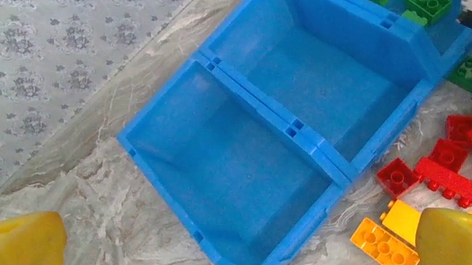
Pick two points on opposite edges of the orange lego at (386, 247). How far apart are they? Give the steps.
Real size: about 3.1 cm
Opposite edges: (377, 261), (394, 237)
Apparent size = sqrt((394 - 377)^2 + (261 - 237)^2) = 29 px
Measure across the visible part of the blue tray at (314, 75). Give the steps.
Real size: about 24.9 cm
Opposite edges: (245, 0), (394, 139)
Apparent size = sqrt((394 - 245)^2 + (139 - 0)^2) = 204 px
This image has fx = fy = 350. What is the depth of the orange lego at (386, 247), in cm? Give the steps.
Depth = focal length * real size / apparent size = 350 * 3.1 / 29 = 37.4 cm
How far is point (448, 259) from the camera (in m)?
0.080
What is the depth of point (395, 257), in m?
0.363
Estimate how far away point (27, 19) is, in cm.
51.7
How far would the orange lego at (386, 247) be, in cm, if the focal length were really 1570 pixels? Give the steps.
Depth = focal length * real size / apparent size = 1570 * 3.1 / 29 = 167.8 cm
